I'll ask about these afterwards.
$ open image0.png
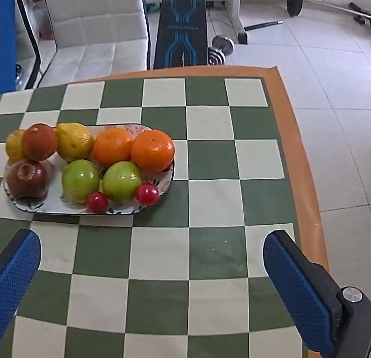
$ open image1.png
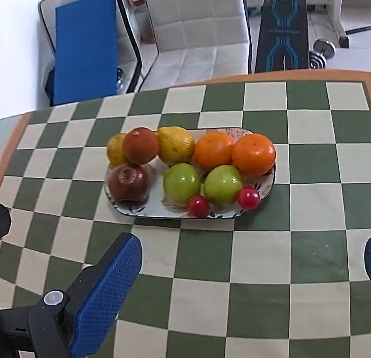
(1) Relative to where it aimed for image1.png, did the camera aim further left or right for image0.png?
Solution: Right.
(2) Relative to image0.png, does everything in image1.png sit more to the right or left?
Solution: Right.
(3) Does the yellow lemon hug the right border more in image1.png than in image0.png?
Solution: Yes.
